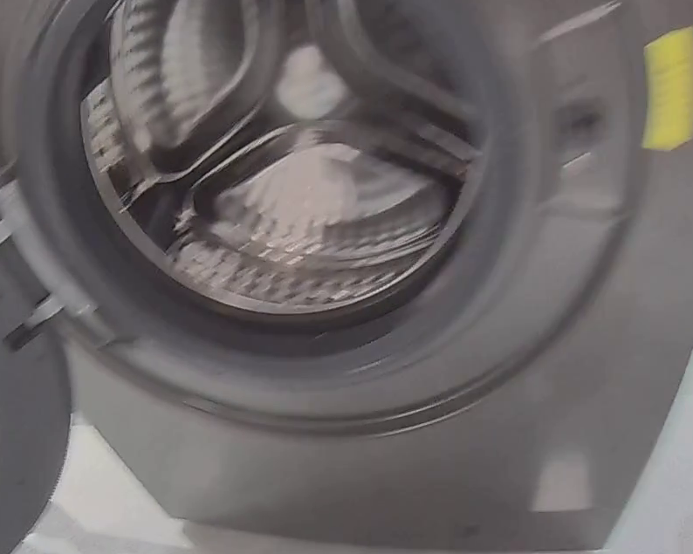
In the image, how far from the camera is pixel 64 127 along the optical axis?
0.28m

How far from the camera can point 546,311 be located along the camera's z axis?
0.30 m

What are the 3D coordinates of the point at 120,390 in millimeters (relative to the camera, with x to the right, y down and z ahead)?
(-225, 112, 411)

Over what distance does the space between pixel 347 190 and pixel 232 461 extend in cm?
35.5

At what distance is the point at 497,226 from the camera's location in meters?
0.28

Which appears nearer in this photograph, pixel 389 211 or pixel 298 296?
pixel 298 296

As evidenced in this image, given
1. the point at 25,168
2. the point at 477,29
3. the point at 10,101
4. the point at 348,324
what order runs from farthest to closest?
1. the point at 348,324
2. the point at 25,168
3. the point at 10,101
4. the point at 477,29

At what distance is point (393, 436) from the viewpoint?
1.276ft

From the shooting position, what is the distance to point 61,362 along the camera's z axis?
0.33 metres

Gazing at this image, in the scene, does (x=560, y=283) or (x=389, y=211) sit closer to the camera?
(x=560, y=283)

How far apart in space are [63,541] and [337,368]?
63.6cm

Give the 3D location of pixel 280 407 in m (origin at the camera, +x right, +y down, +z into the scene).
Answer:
(-0.056, 0.116, 0.394)

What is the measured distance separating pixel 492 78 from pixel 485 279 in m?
0.12

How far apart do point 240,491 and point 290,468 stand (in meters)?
0.10

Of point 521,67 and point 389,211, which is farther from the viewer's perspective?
point 389,211

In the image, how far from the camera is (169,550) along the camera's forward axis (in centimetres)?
55.6

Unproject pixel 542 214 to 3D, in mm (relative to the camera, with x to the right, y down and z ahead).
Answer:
(113, -38, 271)

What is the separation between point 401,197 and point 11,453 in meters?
0.50

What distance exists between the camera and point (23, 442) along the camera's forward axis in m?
0.31

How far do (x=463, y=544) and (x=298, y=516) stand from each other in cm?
20.1

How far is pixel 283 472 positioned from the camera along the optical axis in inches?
17.72

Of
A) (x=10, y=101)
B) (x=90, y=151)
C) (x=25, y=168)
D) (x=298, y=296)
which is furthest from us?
(x=298, y=296)

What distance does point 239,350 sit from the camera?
38.3cm
